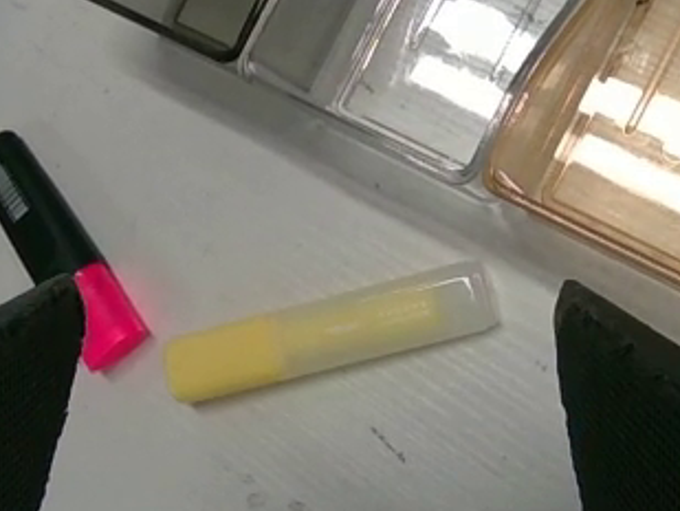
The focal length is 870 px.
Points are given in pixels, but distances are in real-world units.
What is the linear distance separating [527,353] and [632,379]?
0.179m

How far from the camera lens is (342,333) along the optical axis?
29.4 centimetres

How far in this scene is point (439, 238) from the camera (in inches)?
11.72

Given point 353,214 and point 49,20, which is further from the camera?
point 49,20

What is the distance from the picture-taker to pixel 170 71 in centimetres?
33.6

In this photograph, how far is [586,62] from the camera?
28.1 cm

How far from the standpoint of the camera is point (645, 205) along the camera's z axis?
0.277m

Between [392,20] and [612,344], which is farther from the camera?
[392,20]

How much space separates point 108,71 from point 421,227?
145mm

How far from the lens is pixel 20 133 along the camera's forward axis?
35.6cm

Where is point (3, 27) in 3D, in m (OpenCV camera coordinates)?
(-0.144, -0.097, 0.364)

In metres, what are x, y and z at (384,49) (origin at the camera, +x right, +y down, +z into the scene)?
(0.016, -0.075, 0.309)

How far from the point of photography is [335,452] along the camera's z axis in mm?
303

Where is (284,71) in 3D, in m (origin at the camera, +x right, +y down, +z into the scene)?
(-0.019, -0.062, 0.288)

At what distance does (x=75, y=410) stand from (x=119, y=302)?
1.91 inches

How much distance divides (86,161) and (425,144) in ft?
0.454

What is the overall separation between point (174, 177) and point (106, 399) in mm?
89

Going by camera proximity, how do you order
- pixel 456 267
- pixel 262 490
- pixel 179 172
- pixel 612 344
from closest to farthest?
pixel 612 344, pixel 456 267, pixel 262 490, pixel 179 172

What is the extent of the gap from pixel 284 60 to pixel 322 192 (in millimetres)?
52

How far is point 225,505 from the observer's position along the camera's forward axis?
31.5 cm

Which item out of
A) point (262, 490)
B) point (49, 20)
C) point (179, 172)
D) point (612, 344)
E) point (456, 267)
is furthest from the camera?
point (49, 20)

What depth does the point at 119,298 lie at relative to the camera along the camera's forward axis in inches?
12.81

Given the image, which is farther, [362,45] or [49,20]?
[49,20]
